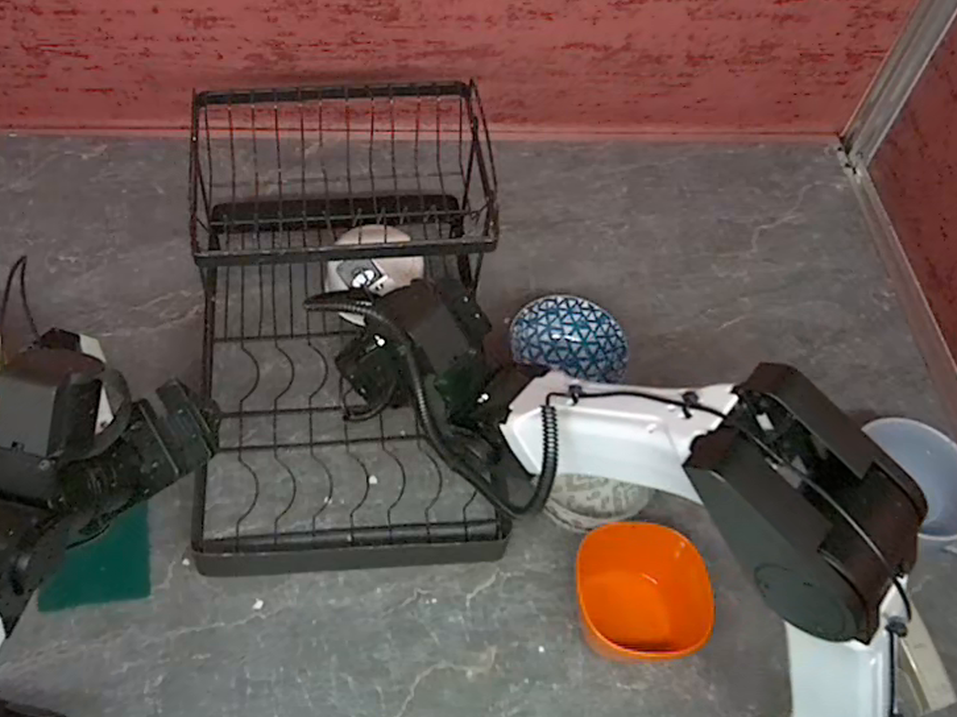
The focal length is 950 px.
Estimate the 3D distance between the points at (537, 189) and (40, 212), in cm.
61.5
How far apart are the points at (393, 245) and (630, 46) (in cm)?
51.6
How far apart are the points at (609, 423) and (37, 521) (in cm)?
35.4
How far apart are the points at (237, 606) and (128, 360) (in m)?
0.29
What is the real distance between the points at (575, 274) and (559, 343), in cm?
14.7
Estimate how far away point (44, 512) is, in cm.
56.9
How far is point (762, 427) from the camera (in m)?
0.57
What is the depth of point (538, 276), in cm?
110.5
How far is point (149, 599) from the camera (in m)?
0.86
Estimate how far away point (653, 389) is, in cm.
61.2
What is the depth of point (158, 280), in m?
1.09
